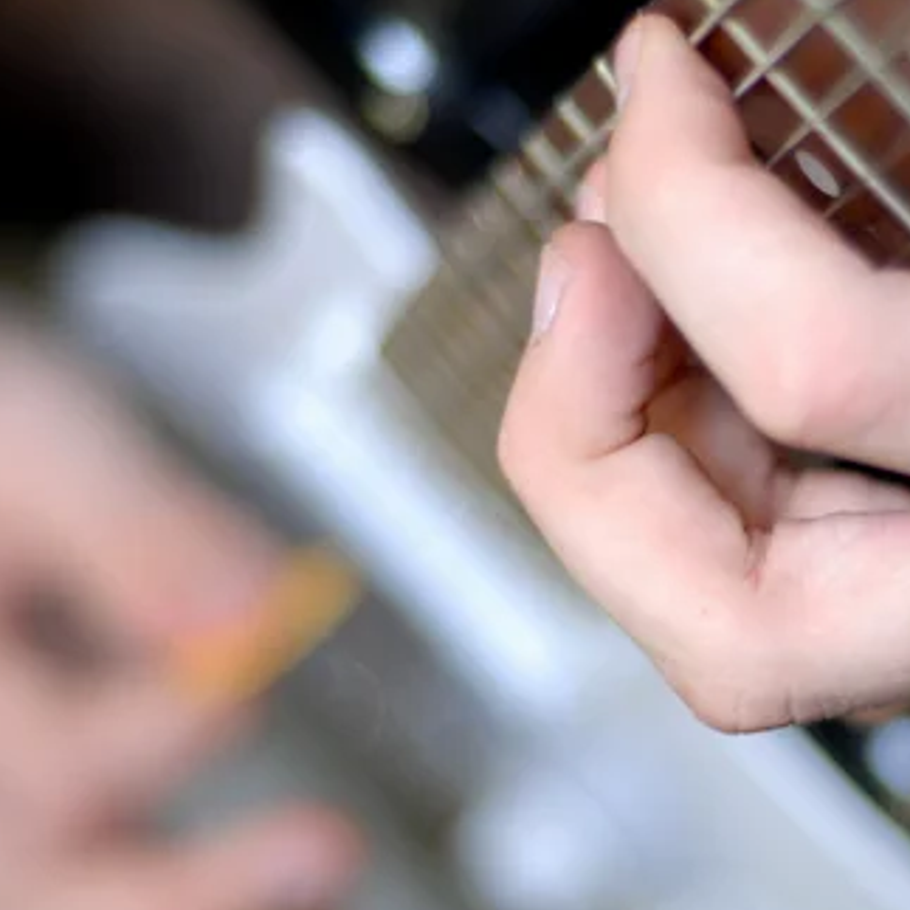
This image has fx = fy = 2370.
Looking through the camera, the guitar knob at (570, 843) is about 30.2 cm away.
